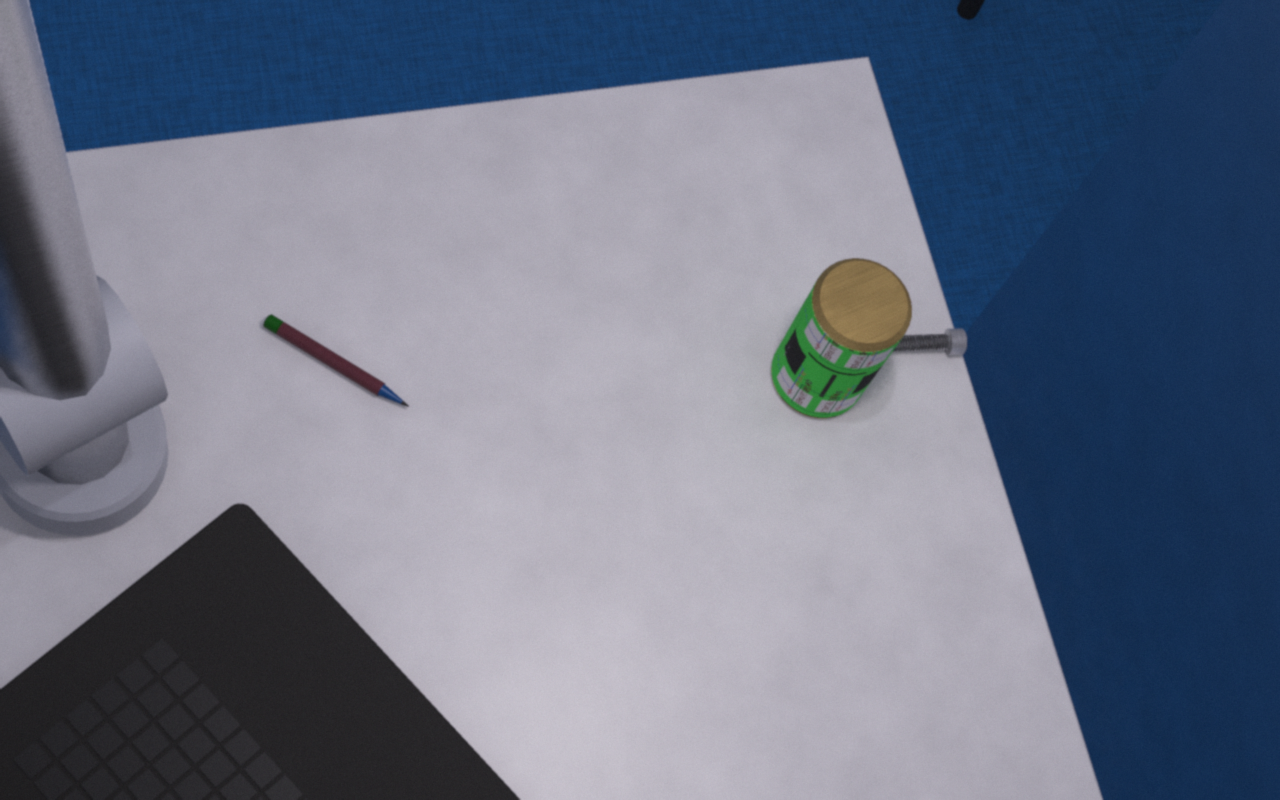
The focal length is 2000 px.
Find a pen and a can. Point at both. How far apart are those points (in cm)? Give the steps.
Pen: at (330, 358), depth ≈ 131.8 cm
Can: at (841, 337), depth ≈ 126.3 cm
Difference in the image plane ≈ 33.1 cm
Depth difference = 131.8 − 126.3 = 5.5 cm
Distance = √(difference in the image plane² + depth difference²) = √(33.1² + 5.5²) = 33.6 cm
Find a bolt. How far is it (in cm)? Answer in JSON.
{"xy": [935, 342], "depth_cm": 139.7}
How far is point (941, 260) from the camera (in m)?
2.500
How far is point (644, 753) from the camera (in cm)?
126.3
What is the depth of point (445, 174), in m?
1.396
